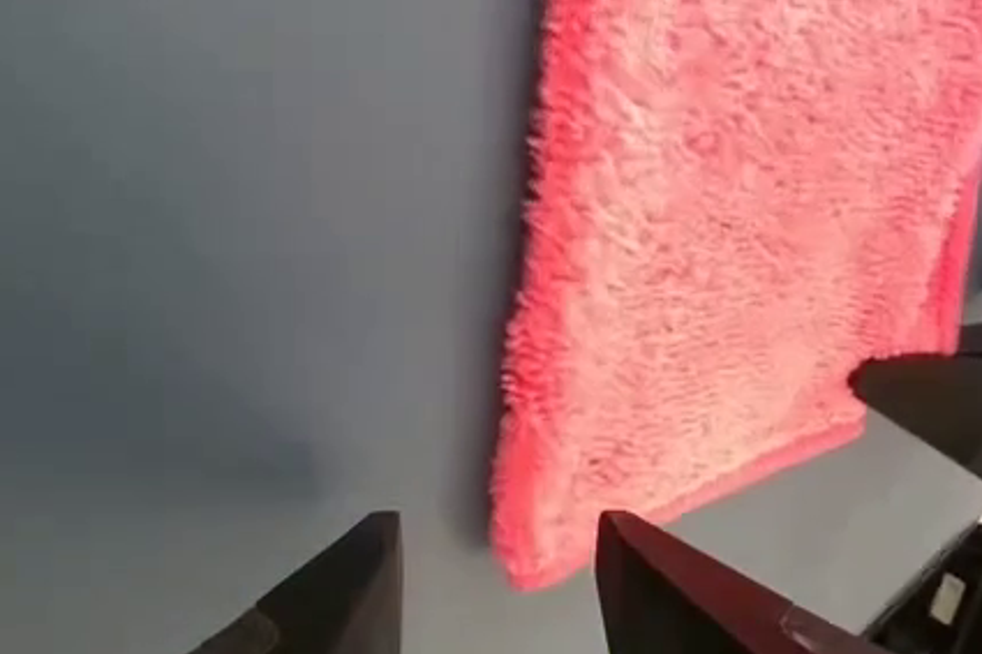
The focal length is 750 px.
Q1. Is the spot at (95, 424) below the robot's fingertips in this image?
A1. No.

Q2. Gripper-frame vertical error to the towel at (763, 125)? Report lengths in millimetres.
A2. Up by 60 millimetres.

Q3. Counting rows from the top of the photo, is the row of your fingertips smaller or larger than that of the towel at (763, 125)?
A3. Larger.

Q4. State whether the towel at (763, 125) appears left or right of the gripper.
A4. Right.

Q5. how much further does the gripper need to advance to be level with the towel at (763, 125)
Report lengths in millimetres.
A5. 57 millimetres.

